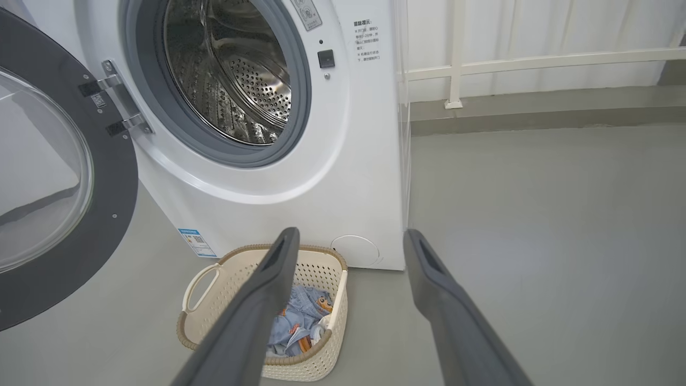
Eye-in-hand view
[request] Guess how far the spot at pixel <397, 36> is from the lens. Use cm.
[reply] 32.5
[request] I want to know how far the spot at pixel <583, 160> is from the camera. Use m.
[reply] 0.808
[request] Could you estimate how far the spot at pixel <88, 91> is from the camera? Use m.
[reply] 0.408
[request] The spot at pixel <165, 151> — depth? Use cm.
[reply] 53.2
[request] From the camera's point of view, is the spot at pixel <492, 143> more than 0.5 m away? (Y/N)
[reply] Y
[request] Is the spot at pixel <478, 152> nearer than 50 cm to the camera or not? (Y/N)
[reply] N
